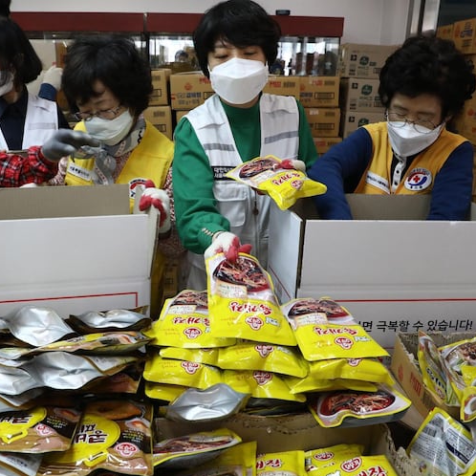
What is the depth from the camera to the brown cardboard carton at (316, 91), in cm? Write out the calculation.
Opposite edges: (298, 91), (339, 91)
Physical span parallel to the image plane: about 35.6 cm
Span in the image = 339 - 298 = 41 px
Focal length: about 500 px
Distance from the camera = focal length * physical span / span in the image = 500 * 35.6 / 41 = 434.1 cm
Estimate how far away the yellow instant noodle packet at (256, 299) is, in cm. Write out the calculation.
Opposite edges: (250, 254), (250, 341)
Physical span parallel to the image plane: about 16.8 cm
Span in the image = 341 - 254 = 87 px
Distance from the camera = focal length * physical span / span in the image = 500 * 16.8 / 87 = 96.6 cm
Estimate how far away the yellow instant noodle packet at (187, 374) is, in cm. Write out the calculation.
Opposite edges: (144, 365), (222, 381)
Physical span parallel to the image plane: about 14.7 cm
Span in the image = sqrt((222 - 144)^2 + (381 - 365)^2) = 80 px
Distance from the camera = focal length * physical span / span in the image = 500 * 14.7 / 80 = 91.9 cm
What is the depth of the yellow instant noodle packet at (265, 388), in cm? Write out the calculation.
Opposite edges: (224, 372), (305, 400)
Physical span parallel to the image plane: about 15.9 cm
Span in the image = sqrt((305 - 224)^2 + (400 - 372)^2) = 86 px
Distance from the camera = focal length * physical span / span in the image = 500 * 15.9 / 86 = 92.4 cm
